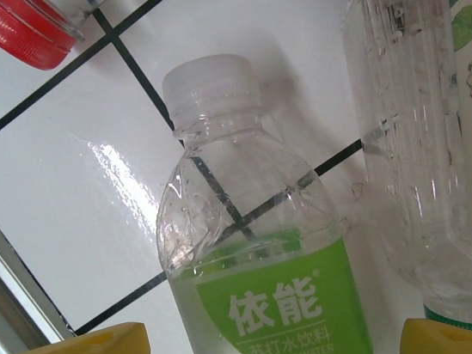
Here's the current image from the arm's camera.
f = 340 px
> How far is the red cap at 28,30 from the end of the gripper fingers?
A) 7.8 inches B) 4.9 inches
B)
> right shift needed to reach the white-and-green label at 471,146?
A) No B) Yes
B)
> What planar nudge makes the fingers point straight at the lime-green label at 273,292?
Right 0.0 inches; up 0.4 inches
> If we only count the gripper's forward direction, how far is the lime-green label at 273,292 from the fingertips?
0.3 inches
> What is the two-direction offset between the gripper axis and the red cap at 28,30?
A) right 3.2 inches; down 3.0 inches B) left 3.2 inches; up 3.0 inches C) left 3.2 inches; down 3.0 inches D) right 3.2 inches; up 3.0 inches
B)
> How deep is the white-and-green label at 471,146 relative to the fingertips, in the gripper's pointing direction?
0.6 inches
